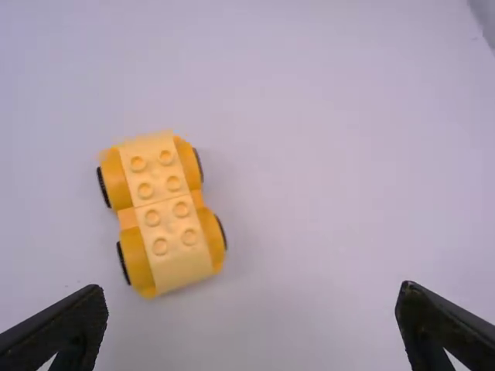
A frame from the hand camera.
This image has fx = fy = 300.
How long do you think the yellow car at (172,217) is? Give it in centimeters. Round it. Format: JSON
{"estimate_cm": 9}

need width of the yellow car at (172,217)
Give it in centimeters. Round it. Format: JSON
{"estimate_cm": 5}

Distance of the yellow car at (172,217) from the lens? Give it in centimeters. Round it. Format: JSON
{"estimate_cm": 17}

